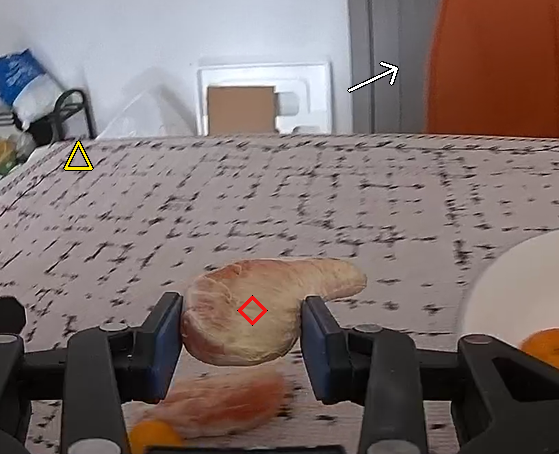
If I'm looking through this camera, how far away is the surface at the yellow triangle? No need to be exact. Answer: It's 21 inches away.
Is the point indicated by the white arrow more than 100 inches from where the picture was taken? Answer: no
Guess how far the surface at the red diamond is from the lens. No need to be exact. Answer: 5 inches or so.
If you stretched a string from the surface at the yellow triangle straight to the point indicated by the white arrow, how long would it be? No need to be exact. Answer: 52 inches
